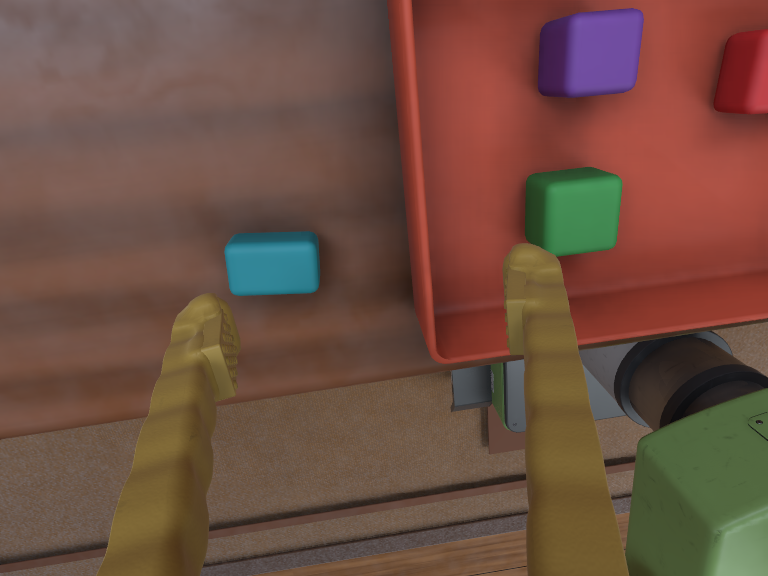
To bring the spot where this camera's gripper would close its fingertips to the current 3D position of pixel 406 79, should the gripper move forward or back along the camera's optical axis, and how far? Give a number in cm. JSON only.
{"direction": "forward", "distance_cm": 2.1}

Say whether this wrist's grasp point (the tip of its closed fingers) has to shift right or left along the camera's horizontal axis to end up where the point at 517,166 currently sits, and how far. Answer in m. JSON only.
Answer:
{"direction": "right", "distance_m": 0.079}

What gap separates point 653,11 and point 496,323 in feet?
0.579

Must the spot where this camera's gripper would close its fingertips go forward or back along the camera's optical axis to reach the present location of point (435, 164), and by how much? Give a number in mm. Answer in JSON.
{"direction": "forward", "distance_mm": 82}

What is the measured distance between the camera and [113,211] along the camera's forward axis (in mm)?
254

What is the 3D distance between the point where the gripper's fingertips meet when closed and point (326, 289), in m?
0.113

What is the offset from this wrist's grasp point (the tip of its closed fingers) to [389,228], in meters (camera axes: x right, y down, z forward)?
(0.009, -0.038, 0.098)

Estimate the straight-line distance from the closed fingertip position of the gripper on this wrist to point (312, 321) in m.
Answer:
0.124

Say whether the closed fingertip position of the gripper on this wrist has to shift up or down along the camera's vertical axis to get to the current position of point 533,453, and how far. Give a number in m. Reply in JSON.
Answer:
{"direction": "down", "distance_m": 0.024}

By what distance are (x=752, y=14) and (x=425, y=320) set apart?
22.8 cm

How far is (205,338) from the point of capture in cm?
14.2

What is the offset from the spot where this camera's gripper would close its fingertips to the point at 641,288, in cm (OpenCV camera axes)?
(16.5, -0.4, 11.9)

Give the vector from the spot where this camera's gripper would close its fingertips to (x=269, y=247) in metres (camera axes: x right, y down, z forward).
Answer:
(-0.053, -0.025, 0.070)

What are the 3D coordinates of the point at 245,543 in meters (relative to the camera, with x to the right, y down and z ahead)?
(-0.408, 0.753, 1.395)

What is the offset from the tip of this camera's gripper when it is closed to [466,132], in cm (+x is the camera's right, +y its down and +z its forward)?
(4.9, -8.6, 7.7)

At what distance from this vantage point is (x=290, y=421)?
4.063ft

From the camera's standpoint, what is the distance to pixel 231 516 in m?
1.349

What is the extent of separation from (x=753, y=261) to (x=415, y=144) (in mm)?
243

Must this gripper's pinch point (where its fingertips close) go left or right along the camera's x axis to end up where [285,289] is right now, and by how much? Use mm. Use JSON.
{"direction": "left", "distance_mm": 47}

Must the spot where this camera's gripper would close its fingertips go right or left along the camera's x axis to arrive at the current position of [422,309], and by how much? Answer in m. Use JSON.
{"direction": "right", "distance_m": 0.026}
